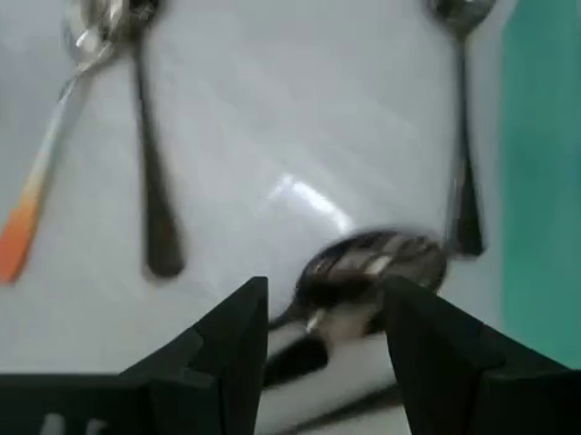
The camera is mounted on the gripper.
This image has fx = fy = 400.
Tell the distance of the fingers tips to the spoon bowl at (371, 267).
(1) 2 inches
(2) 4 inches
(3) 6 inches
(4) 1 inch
1
